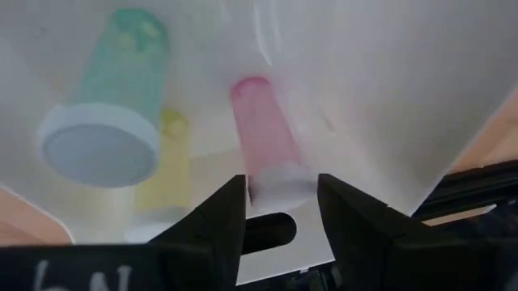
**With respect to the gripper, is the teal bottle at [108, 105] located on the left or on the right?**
left

